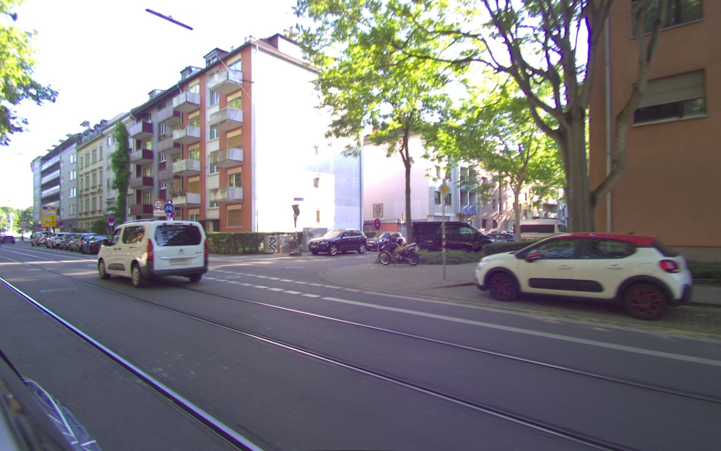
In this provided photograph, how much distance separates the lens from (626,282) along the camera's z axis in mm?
6818

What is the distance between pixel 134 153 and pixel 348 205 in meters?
26.5

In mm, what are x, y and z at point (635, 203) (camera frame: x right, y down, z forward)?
(9119, -647, 12181)

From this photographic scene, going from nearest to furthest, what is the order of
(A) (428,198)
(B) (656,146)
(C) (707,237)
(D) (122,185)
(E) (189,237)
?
(E) (189,237)
(C) (707,237)
(B) (656,146)
(A) (428,198)
(D) (122,185)

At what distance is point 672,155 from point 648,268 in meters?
7.39

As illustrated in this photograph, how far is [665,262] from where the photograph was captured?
647 cm

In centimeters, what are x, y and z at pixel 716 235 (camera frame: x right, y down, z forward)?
(1051, 33, 1090)

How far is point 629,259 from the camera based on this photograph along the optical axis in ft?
22.1

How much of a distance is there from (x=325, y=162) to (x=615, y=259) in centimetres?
2701

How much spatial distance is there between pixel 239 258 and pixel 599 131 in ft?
60.9

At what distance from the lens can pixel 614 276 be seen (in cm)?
684

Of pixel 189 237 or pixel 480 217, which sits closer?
pixel 189 237

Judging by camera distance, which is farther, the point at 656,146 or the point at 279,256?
the point at 279,256

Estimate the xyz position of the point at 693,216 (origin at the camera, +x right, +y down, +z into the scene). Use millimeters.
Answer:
(10149, -234, 11219)

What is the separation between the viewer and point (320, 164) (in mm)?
31748

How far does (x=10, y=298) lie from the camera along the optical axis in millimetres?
8805

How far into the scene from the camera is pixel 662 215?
11859 mm

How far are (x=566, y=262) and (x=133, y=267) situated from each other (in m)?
10.6

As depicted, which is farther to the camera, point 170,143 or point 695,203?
point 170,143

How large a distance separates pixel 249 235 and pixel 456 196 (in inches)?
1096

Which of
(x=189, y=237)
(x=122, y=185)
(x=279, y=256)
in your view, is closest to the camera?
(x=189, y=237)

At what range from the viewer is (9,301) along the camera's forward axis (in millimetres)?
8396

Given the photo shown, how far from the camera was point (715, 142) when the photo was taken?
1089 centimetres
